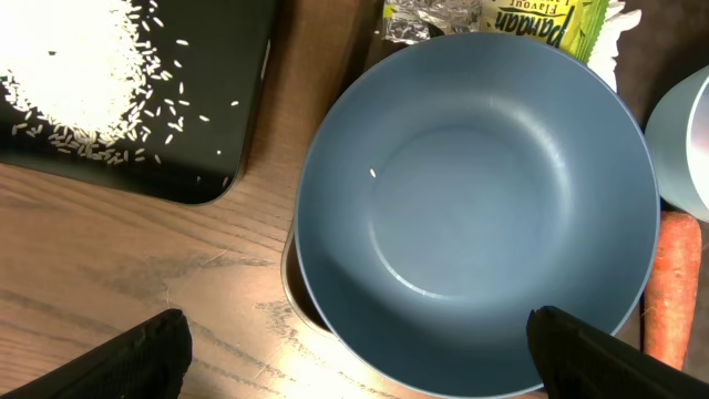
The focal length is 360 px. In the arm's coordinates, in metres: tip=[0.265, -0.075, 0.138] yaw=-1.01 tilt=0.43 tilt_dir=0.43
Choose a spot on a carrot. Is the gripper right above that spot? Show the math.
Carrot: at (670, 292)
Going straight down, the gripper lands at: (343, 246)
Offset right in the picture ≈ 0.209 m
Offset up in the picture ≈ -0.028 m
Picture right, in the arm's axes = (cos(yaw), sin(yaw)) = (cos(-1.01), sin(-1.01)) = (0.532, -0.847)
Picture up, in the arm's axes = (-sin(yaw), cos(yaw)) = (0.847, 0.532)
Move = offset right · picture right + offset up · picture up = 0.209 · (0.532, -0.847) + (-0.028) · (0.847, 0.532) = (0.087, -0.192) m
Goal = tip + move = (0.265, -0.075) + (0.087, -0.192) = (0.352, -0.267) m
Length of the move = √(0.087² + (-0.192)²) = 0.211 m
Lined up (within 0.02 m)? 0.211 ≥ 0.02, so no
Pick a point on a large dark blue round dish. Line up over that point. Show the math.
Large dark blue round dish: at (479, 210)
Going straight down, the gripper lands at: (343, 246)
Offset right in the picture ≈ 0.091 m
Offset up in the picture ≈ 0.023 m
Picture right, in the arm's axes = (cos(yaw), sin(yaw)) = (cos(-1.01), sin(-1.01)) = (0.532, -0.847)
Picture up, in the arm's axes = (-sin(yaw), cos(yaw)) = (0.847, 0.532)
Move = offset right · picture right + offset up · picture up = 0.091 · (0.532, -0.847) + 0.023 · (0.847, 0.532) = (0.068, -0.065) m
Goal = tip + move = (0.265, -0.075) + (0.068, -0.065) = (0.333, -0.140) m
Length of the move = √(0.068² + (-0.065)²) = 0.094 m
Lined up before moving (within 0.02 m)? 0.094 ≥ 0.02, so no
